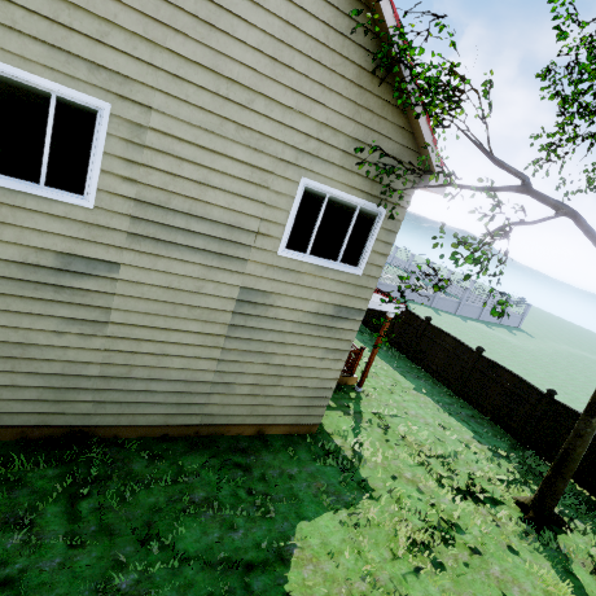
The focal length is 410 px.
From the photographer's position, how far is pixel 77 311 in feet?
21.1

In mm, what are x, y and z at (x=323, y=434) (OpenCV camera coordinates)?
(623, 3372, 9907)

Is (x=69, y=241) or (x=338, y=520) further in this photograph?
(x=338, y=520)

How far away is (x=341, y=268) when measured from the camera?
8.32m

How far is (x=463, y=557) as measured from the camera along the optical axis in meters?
7.40

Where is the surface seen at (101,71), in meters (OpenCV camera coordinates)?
(-2.49, -2.84, 5.54)

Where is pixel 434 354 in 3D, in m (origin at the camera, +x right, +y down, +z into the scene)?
(5.65, 2.38, 16.90)

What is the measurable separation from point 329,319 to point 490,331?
28.1m

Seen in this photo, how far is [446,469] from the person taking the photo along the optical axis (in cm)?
1020

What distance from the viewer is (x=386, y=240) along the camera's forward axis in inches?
337

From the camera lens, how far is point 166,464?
23.9 ft

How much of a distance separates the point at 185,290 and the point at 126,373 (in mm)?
1787

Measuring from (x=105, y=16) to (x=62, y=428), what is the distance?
20.1 feet

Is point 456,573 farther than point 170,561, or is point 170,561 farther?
point 456,573

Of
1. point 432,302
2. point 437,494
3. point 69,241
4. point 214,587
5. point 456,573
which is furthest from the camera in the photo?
point 432,302

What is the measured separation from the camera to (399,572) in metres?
6.60

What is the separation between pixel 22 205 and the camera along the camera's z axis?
5.64 meters

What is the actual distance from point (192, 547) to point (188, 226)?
4865mm

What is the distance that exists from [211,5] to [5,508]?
7.31 m

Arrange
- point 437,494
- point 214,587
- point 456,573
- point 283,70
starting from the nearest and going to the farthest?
point 214,587, point 283,70, point 456,573, point 437,494

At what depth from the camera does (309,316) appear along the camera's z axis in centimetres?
842

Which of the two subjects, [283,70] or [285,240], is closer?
[283,70]

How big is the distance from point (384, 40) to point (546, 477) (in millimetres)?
9634
